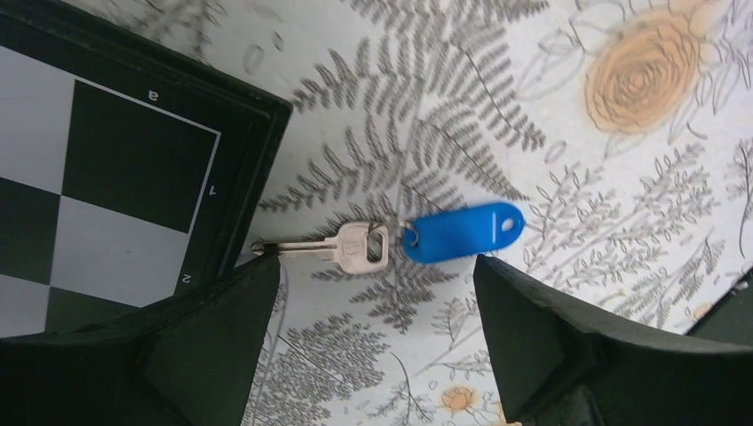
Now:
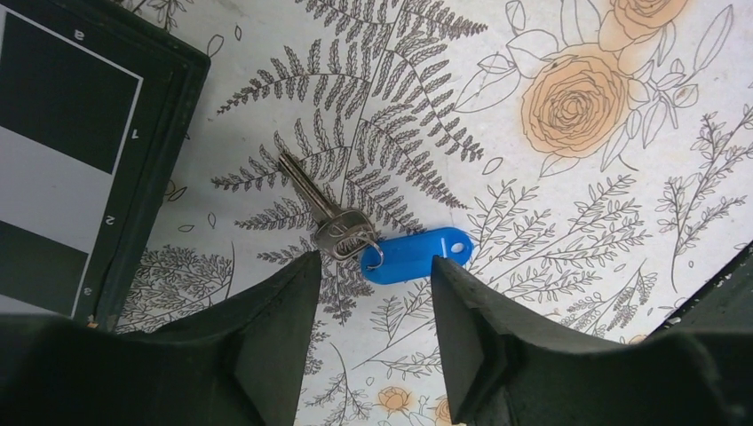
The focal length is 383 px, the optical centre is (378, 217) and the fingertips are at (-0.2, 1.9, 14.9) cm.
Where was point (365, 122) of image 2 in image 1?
[420, 122]
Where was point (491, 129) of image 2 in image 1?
[553, 113]
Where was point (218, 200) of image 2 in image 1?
[267, 224]
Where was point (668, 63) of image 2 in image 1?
[742, 20]
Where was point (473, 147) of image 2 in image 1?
[535, 135]
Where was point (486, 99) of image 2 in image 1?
[547, 83]
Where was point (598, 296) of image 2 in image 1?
[663, 272]
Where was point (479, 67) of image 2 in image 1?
[539, 48]
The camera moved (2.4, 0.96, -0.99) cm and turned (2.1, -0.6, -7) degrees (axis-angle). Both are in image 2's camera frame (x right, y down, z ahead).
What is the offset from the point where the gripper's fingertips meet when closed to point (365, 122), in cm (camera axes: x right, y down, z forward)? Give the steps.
In image 1: (420, 122)
Lens distortion: small
Without the rotation = (420, 122) rotated by (-2.1, 0.6, 7) degrees = (434, 143)
Shift in x = 434 - 365 = 69 px
Pixels from centre = 434 - 378 = 56 px
Depth = (focal length · move right - pixels from centre · move ahead) / shift = (383 · 2.4 - 56 · (-0.99)) / 69 = (919.2 - (-55.44)) / 69 = 974.64 / 69 = 14.1 cm
Right of the camera = (x - centre x) · depth / focal length = (365 - 378) · 14.1 / 383 = -0.5 cm
Down from the camera = (y - centre y) · depth / focal length = (122 - 217) · 14.1 / 383 = -3.5 cm
Offset = (right, down, depth) - fingertips = (-0.5, -3.5, 14.1) - (-0.2, 1.9, 14.9) = (-0.3, -5.4, -0.8) cm
Between the fingers? no
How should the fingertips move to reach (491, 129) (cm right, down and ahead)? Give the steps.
In image 1: (553, 113)
Lens distortion: small
Without the rotation = (553, 113) rotated by (-2.1, 0.6, 7) degrees = (567, 150)
Shift in x = 567 - 491 = 76 px
Pixels from centre = 567 - 378 = 189 px
Depth = (focal length · move right - pixels from centre · move ahead) / shift = (383 · 2.4 - 189 · (-0.99)) / 76 = (919.2 - (-187.11)) / 76 = 1106.31 / 76 = 14.6 cm
Right of the camera = (x - centre x) · depth / focal length = (491 - 378) · 14.6 / 383 = 4.3 cm
Down from the camera = (y - centre y) · depth / focal length = (129 - 217) · 14.6 / 383 = -3.4 cm
Offset = (right, down, depth) - fingertips = (4.3, -3.4, 14.6) - (-0.2, 1.9, 14.9) = (4.5, -5.3, -0.3) cm
Between the fingers? no
